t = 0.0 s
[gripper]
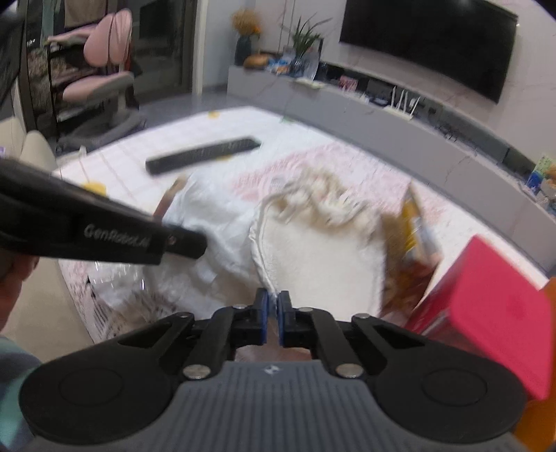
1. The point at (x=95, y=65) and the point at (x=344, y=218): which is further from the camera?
the point at (x=95, y=65)
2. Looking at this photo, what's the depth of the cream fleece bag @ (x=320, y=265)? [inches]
8.4 in
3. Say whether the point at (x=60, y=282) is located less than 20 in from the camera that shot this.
yep
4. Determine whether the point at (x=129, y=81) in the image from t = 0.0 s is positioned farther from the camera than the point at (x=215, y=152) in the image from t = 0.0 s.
yep
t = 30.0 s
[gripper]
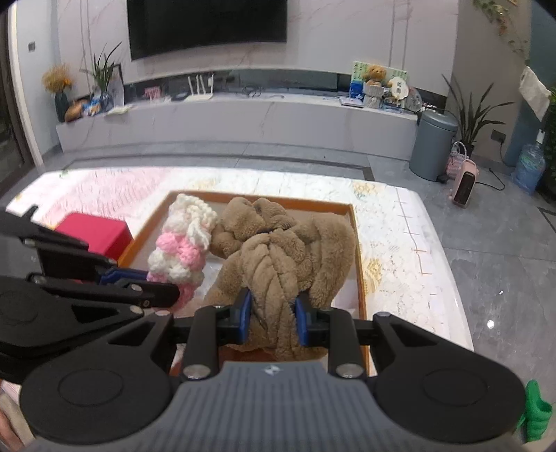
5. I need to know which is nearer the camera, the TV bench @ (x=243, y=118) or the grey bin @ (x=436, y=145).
the grey bin
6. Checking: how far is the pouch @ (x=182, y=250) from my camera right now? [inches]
6.8 in
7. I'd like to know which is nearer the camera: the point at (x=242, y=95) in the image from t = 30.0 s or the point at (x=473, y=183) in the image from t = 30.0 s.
the point at (x=473, y=183) in the image from t = 30.0 s
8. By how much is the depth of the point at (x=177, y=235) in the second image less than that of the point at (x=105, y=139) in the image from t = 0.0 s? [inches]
39.7 in
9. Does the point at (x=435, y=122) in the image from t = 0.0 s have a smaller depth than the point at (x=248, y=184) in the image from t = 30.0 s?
nope
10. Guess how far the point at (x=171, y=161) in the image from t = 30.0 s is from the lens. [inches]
59.4 in
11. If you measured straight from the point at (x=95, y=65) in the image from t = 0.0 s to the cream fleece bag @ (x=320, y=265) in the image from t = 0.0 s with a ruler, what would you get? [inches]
75.2 in
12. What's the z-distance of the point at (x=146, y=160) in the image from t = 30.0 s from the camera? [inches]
60.8 in
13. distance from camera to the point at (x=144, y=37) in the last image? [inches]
50.6 in
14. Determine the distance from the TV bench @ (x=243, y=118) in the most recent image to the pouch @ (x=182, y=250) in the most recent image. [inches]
61.4 in
